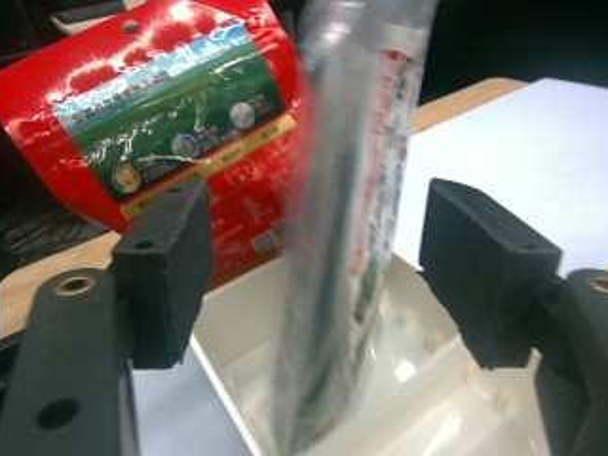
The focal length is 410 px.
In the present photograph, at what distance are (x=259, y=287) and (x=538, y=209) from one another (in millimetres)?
277

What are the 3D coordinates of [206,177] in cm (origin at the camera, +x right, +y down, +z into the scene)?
(-5.4, -2.8, 22.6)

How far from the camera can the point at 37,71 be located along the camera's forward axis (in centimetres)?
19.8

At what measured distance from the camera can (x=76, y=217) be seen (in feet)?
5.629

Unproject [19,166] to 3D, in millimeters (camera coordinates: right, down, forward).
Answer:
(-1110, -241, 1569)

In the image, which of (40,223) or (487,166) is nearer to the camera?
(487,166)

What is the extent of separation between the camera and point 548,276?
0.077 metres

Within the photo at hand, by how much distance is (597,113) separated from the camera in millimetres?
538

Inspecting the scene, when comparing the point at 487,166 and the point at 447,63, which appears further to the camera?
the point at 447,63

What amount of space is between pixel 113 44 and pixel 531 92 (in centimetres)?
60.8

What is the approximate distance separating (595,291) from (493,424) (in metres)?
0.189

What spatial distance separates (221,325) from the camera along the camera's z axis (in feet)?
0.847

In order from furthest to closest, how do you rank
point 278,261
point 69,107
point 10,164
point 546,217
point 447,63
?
point 10,164
point 447,63
point 546,217
point 278,261
point 69,107

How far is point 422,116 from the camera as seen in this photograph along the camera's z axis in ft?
1.994

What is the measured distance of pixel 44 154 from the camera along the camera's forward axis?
0.659 feet

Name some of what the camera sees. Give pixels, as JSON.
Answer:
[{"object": "bag", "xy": [354, 219]}]

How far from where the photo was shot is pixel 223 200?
0.232 m
